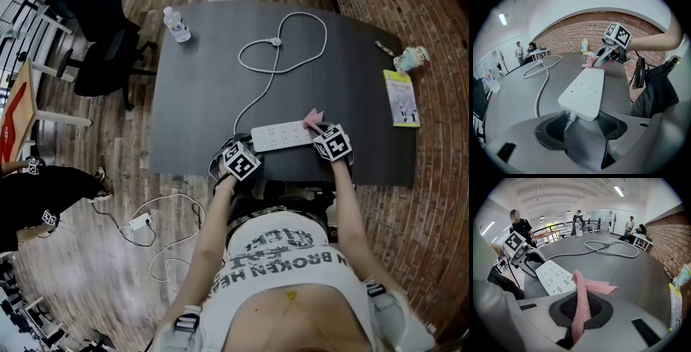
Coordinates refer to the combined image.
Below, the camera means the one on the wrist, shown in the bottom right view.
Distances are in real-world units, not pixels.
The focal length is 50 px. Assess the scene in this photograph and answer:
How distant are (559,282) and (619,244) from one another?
50.5 centimetres

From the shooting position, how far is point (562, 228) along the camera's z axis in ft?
8.46

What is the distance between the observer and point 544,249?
0.39 m

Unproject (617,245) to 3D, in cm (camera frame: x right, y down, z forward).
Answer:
(27.1, -15.2, 35.1)

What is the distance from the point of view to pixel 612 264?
0.682 feet

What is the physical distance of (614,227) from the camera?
136.52 inches

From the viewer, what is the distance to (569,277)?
143mm

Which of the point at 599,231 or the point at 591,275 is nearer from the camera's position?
the point at 591,275

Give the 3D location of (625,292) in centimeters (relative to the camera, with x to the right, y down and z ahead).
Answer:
(13.1, 8.6, 12.1)

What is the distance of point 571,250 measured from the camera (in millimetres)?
315

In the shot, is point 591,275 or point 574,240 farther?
point 574,240

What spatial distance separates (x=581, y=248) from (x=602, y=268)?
19.5 centimetres

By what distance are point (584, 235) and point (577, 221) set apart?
18.7 centimetres

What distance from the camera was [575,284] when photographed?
0.415 feet

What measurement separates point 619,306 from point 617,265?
165mm

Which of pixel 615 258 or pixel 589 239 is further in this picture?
pixel 589 239

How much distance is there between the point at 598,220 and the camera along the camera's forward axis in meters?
4.05

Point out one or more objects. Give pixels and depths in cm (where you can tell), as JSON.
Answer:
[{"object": "tabletop", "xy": [633, 269]}, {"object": "pink cloth", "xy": [590, 286], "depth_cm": 11.1}]
